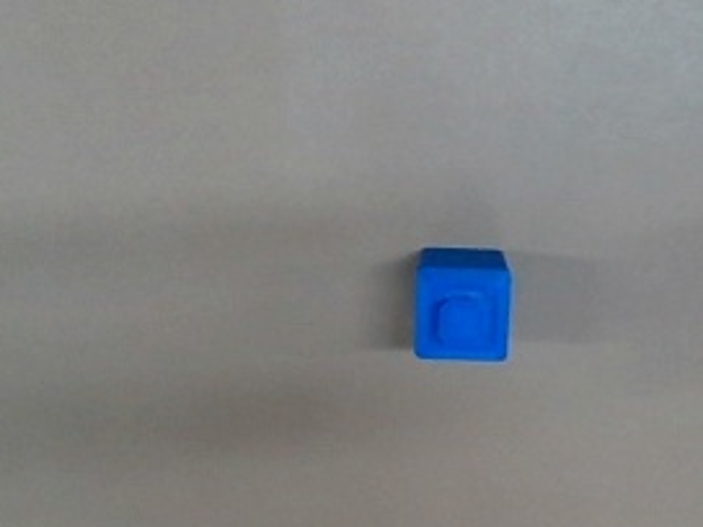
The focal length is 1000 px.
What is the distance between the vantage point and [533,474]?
0.563m

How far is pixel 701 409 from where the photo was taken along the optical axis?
547 millimetres

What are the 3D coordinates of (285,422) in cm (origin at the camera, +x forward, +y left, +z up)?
(57.3, 3.7, -9.1)

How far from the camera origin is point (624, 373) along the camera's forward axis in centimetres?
54.9

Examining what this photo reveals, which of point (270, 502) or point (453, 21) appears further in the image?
point (270, 502)

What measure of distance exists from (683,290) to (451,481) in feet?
0.562

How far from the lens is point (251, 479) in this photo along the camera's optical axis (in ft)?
1.902

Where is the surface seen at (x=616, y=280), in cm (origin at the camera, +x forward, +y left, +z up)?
(54.1, -14.7, -0.9)

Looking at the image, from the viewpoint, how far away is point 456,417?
22.15 inches

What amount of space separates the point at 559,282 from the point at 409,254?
0.084 m

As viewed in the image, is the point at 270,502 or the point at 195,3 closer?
the point at 195,3

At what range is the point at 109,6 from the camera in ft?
1.794

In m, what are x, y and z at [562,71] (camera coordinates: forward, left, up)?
(0.528, -0.113, 0.102)

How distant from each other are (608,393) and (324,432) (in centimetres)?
16.4

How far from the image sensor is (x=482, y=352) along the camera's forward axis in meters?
0.482

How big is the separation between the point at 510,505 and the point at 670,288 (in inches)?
6.11

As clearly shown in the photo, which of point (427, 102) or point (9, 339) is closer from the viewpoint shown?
point (427, 102)

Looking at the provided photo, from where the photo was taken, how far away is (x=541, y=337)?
0.551m

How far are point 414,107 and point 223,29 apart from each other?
10.9 cm

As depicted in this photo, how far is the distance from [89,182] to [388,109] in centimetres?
16.9

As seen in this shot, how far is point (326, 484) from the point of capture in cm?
57.6
